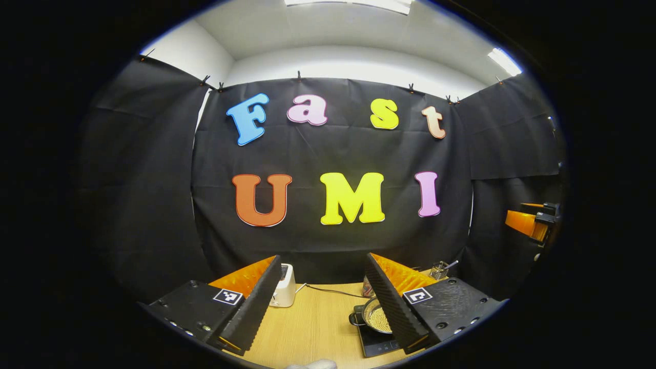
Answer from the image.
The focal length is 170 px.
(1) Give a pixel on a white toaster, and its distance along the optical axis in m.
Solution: x=284, y=292, 0.453 m
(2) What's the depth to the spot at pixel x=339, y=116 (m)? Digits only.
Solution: 0.803
